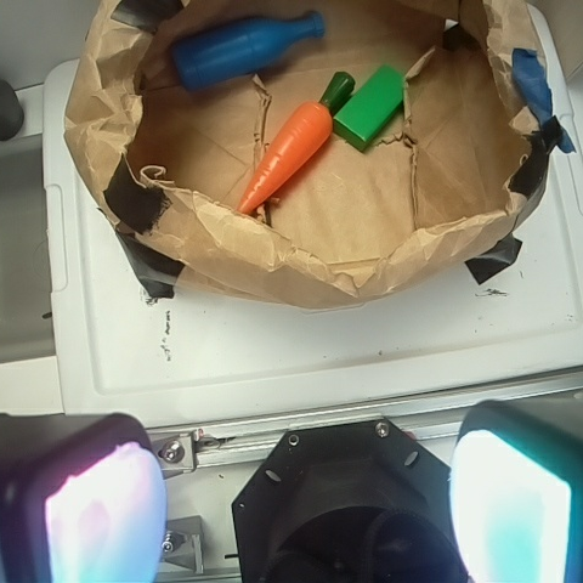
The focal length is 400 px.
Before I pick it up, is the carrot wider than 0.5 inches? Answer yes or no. yes
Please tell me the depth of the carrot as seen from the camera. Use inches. From the lens, the carrot is about 10.5 inches away.
